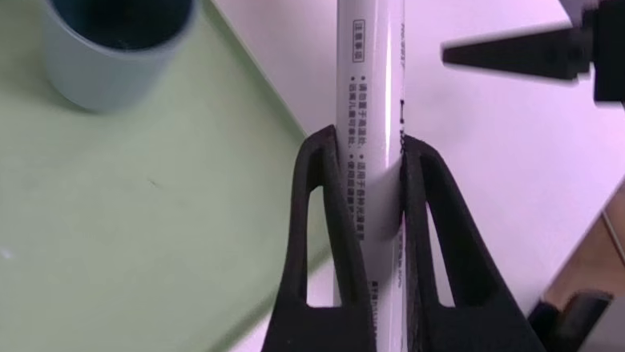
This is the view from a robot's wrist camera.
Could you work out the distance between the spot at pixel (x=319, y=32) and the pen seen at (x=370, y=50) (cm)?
32.8 cm
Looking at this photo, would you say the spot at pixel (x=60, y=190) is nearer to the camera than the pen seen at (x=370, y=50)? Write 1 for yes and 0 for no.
0
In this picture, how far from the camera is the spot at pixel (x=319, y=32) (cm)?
42.4 cm
